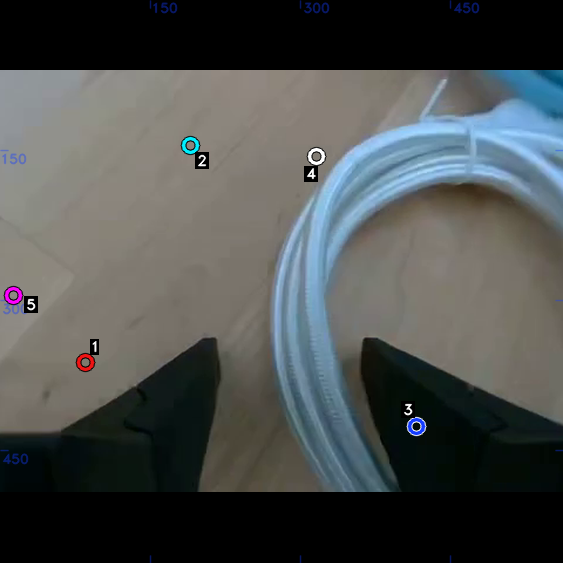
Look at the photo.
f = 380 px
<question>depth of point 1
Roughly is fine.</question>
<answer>Its depth is about 0.09 meters.</answer>
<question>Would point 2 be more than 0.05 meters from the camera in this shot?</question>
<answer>Yes</answer>
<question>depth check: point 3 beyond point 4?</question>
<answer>No</answer>
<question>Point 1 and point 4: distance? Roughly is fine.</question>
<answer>Around 0.09 meters, point to point.</answer>
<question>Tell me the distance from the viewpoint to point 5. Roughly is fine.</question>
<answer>About 0.09 meters.</answer>
